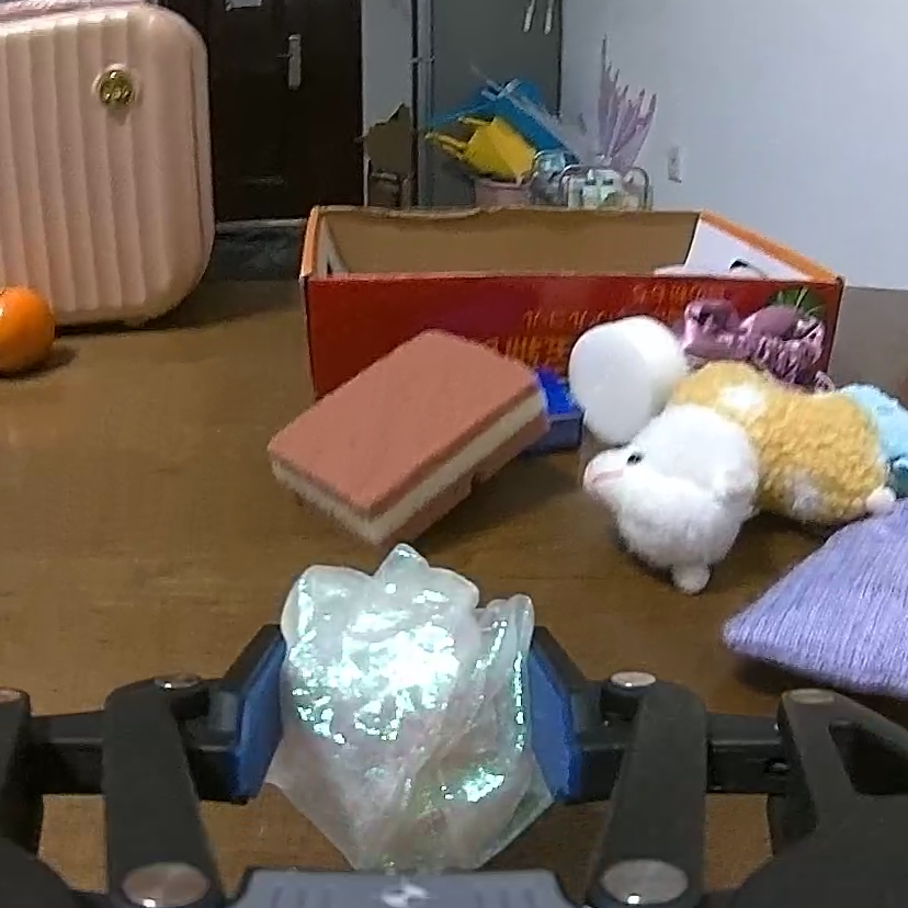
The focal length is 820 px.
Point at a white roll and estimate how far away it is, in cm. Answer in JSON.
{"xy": [628, 369], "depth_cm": 38.4}
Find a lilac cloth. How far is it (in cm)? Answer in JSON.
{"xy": [903, 605], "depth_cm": 22.0}
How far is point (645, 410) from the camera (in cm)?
38.3
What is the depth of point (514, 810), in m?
0.134
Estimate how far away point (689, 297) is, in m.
0.448
